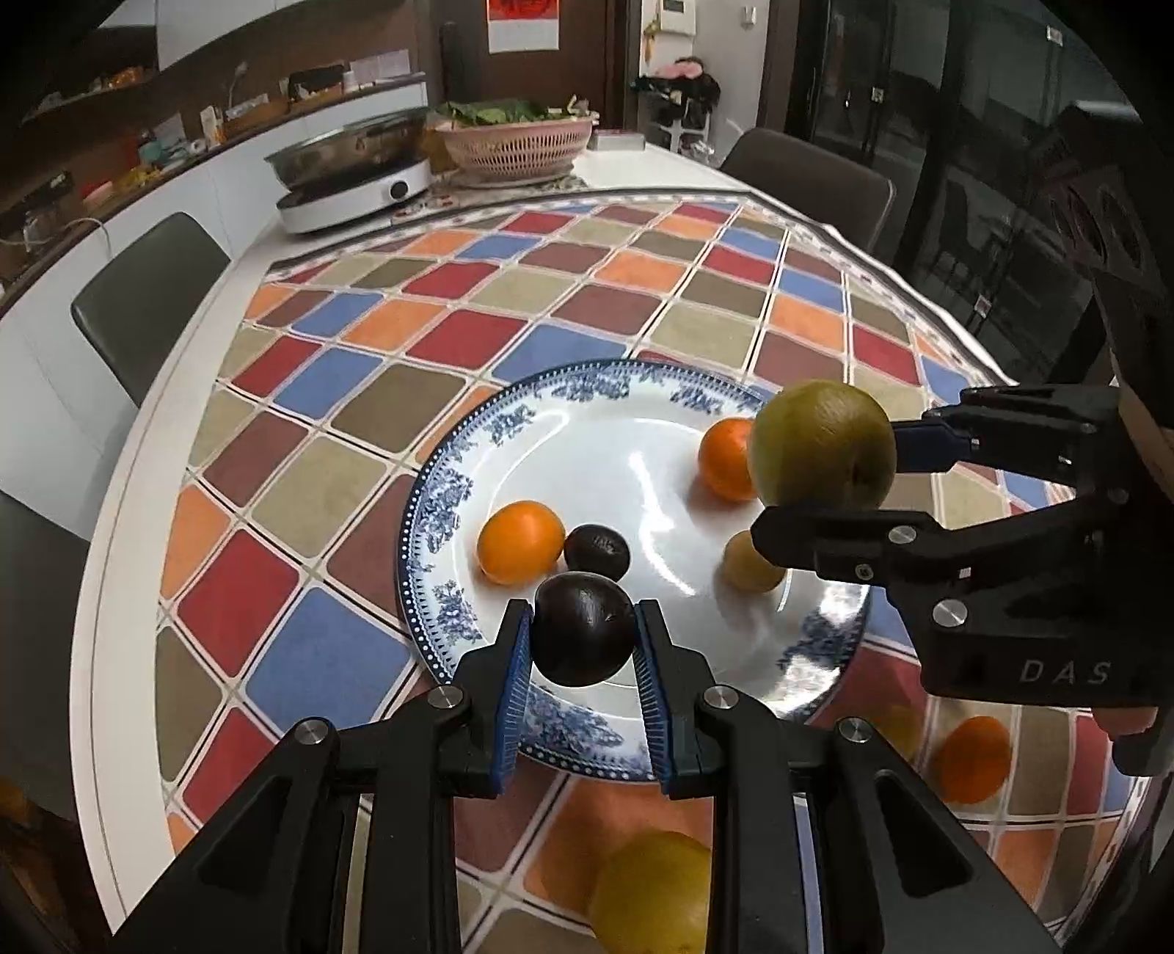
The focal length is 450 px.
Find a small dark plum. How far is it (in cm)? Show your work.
Pixel: (599, 551)
Edge pixels: (564, 542), (630, 558)
Size in pixels = √((630 - 564)² + (558 - 542)²) = 68 px
Real size ≈ 2.6 cm
Depth = focal length × real size / size in pixels = 450 × 2.6 / 68 = 17.2 cm
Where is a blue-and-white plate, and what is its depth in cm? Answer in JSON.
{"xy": [448, 507], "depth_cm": 19.9}
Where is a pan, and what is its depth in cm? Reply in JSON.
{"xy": [355, 152], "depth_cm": 39.7}
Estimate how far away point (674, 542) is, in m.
0.20
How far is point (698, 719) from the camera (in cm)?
7.3
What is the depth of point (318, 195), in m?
0.43
